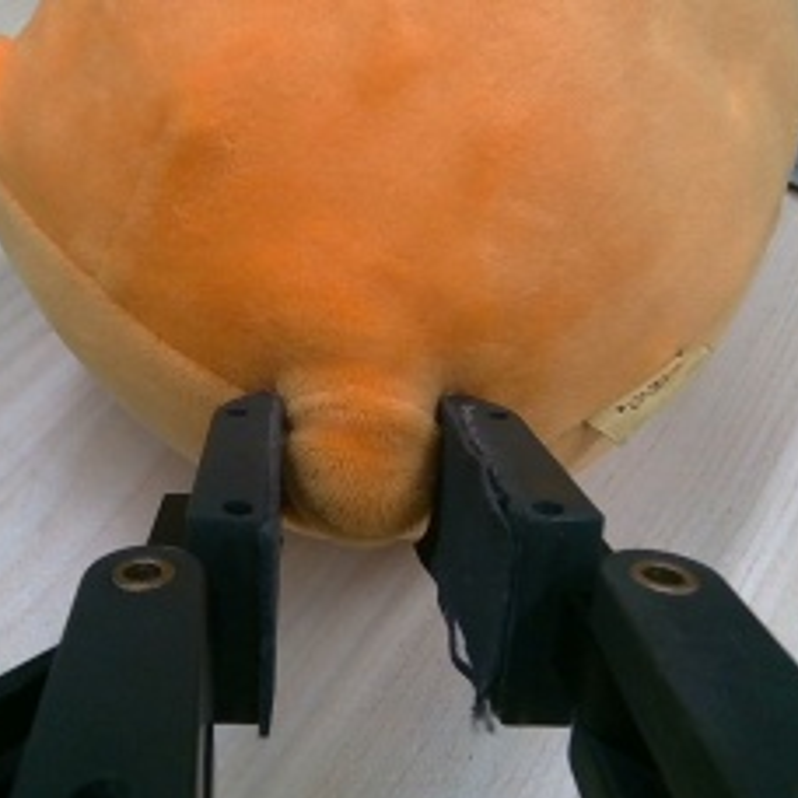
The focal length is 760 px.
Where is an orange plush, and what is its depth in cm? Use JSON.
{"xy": [362, 204], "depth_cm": 9.0}
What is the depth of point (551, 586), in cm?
7.3
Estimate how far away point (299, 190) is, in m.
0.090
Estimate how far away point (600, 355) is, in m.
0.100
